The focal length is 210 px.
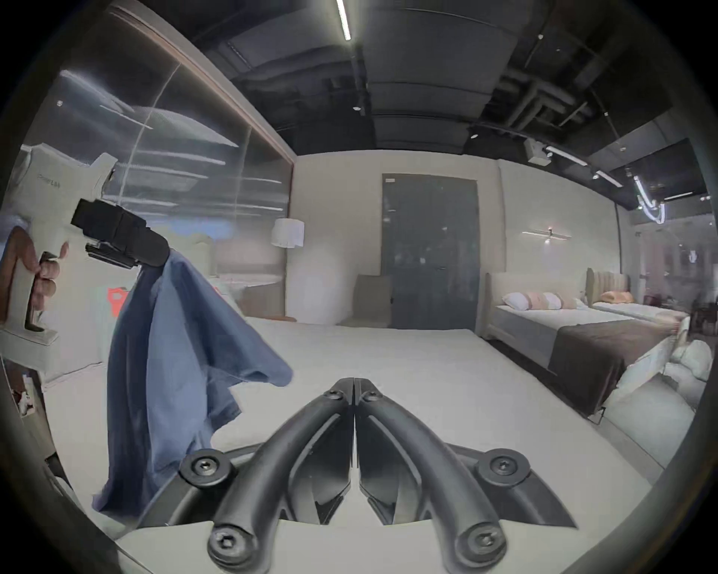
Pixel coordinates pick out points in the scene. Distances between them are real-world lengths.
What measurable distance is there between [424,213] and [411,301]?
1241mm

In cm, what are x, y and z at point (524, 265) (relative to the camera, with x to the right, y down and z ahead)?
(251.3, -34.5, 257.8)

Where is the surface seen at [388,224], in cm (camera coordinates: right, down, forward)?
(41.2, -89.1, 284.5)

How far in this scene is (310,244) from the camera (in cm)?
296.5

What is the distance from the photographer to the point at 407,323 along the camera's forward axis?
2898 millimetres

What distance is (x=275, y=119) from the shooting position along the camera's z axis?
293.2 cm

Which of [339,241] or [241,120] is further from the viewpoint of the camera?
[339,241]

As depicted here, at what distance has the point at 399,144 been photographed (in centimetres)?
262.8

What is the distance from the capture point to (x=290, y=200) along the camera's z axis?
2.996 m

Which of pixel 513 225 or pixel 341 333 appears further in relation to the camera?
pixel 513 225

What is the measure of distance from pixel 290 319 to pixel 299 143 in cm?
290.2

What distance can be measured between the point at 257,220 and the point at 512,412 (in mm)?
2678

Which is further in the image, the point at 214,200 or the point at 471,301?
the point at 471,301

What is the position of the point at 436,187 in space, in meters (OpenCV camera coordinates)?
(1.122, -1.453, 2.715)

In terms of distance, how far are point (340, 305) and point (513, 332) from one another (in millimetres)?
2226

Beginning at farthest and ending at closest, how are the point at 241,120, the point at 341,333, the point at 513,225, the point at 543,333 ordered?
the point at 513,225 > the point at 241,120 > the point at 543,333 > the point at 341,333

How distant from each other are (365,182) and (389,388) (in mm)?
2890

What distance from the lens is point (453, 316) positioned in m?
2.819

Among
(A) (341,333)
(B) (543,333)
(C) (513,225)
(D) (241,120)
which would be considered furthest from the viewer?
(C) (513,225)

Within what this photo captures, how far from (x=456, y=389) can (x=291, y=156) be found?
11.489 feet

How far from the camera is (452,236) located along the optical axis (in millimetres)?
2742

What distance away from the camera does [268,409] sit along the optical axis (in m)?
0.453

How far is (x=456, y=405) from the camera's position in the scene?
48.4 centimetres
